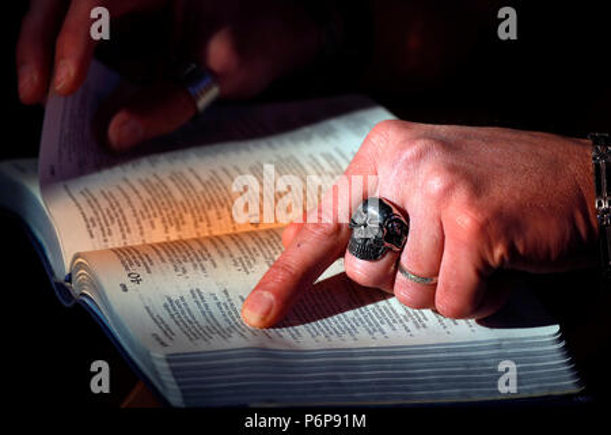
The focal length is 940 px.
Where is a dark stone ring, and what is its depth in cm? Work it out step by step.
Position in the image: (376, 230)
Endpoints: (357, 257), (393, 205)
Size in the image = √((393 − 357)² + (257 − 205)²) = 63 px
Actual size ≈ 2.4 cm
Distance = focal length × actual size / size in the image = 940 × 2.4 / 63 = 35.8 cm
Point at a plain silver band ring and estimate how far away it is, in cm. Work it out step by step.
Position in the image: (200, 86)
Endpoints: (188, 64), (209, 103)
Size in the image = √((209 − 188)² + (103 − 64)²) = 44 px
Actual size ≈ 2.4 cm
Distance = focal length × actual size / size in the image = 940 × 2.4 / 44 = 51.3 cm
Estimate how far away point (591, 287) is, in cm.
42.0
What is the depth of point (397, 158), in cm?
37.3
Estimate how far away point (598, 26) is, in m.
0.58
